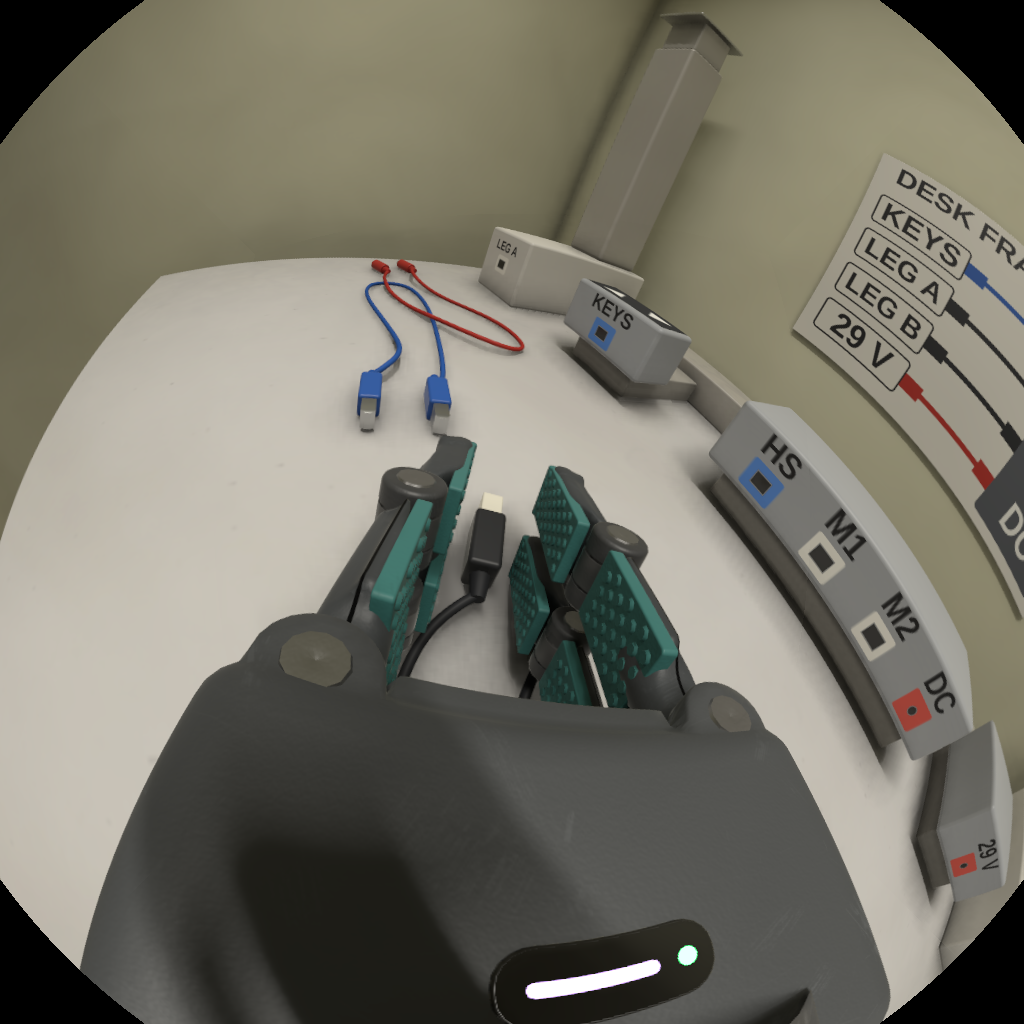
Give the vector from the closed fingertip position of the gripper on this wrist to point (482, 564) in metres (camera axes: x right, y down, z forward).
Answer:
(-0.005, 0.011, 0.008)

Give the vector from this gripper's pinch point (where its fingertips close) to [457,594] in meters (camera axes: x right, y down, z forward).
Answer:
(-0.015, 0.024, 0.016)

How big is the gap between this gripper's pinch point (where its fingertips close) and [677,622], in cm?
10.6

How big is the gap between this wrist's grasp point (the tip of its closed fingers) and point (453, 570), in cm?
3.3

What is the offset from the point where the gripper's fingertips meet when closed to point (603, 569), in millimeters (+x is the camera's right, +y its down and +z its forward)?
(28, 5, -41)

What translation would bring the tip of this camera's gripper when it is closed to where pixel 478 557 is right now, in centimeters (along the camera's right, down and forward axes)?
(-0.6, 0.8, 0.9)

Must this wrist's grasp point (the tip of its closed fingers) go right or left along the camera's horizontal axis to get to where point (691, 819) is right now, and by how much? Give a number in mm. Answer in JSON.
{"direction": "right", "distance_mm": 24}

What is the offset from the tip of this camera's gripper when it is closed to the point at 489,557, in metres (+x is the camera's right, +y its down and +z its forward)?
(-0.002, 0.008, 0.010)

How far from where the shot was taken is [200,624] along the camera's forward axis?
0.099 metres

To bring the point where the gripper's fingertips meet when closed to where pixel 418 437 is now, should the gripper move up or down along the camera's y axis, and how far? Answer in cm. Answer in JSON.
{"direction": "up", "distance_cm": 4.9}

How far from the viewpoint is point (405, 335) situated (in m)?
0.279

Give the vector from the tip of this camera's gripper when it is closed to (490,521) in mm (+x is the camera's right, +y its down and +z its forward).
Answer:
(-2, -5, 22)

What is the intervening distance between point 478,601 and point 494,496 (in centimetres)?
4.8

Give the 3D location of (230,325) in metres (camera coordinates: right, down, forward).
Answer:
(-0.233, -0.154, 0.227)

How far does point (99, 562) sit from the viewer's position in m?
0.090

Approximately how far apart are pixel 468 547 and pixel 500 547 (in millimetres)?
13

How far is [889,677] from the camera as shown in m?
0.135

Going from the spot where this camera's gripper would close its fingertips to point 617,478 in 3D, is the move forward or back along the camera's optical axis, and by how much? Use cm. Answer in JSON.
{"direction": "forward", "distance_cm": 10.2}

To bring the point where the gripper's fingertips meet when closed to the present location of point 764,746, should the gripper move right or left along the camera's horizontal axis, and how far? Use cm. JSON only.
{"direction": "right", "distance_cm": 4.1}
